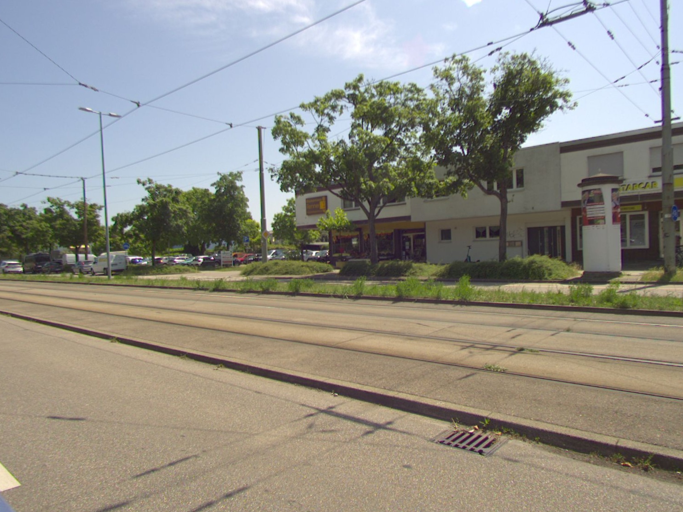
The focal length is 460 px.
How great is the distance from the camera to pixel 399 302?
1262 centimetres

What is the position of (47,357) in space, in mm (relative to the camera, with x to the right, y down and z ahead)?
(-4874, 1634, 7624)

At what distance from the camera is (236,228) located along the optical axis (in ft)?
157

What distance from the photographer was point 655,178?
2320 centimetres

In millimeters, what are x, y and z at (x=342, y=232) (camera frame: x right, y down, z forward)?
(77, -1804, 36009)

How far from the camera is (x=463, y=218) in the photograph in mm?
30138

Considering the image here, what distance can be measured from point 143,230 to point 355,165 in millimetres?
27502

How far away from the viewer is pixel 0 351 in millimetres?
8093

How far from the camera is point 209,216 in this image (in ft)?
153

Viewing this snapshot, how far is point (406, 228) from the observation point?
116ft

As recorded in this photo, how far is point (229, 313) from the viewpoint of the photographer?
12018 mm

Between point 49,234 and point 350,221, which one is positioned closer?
point 350,221

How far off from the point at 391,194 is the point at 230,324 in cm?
1789

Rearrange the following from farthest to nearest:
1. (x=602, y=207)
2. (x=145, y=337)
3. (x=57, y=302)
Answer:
(x=602, y=207)
(x=57, y=302)
(x=145, y=337)

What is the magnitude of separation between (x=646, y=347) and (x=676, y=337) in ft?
3.62

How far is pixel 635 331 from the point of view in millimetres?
7444

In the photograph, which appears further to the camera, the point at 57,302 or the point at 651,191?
the point at 651,191

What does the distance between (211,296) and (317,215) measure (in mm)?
22109

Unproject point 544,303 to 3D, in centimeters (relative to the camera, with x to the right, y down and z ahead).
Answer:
(459, 104, 1036)

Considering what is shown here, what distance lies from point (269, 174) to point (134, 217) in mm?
26159

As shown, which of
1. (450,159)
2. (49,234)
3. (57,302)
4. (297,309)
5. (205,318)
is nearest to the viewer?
(205,318)

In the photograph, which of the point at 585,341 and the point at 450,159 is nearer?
the point at 585,341

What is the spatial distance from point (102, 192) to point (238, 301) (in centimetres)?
1762
